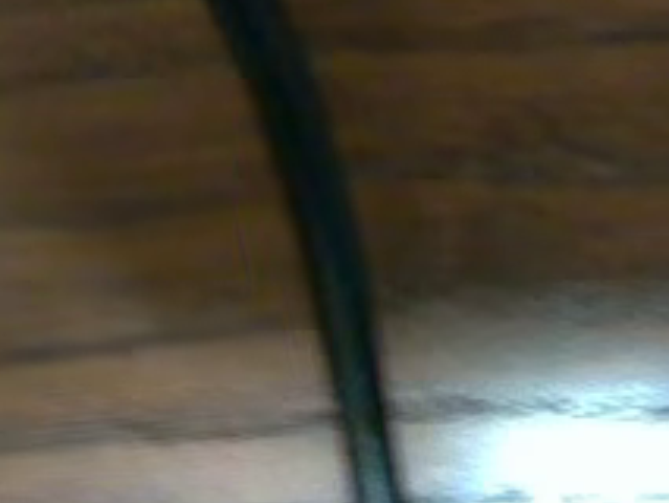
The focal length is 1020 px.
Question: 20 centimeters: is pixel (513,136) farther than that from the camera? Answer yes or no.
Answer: no

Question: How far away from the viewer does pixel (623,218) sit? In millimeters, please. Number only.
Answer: 83

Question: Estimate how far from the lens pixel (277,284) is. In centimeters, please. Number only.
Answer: 8.7

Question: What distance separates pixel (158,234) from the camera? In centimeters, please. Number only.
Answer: 8.6

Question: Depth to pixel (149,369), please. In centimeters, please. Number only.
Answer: 9.1

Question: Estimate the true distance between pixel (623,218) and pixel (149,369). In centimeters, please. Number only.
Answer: 4.3

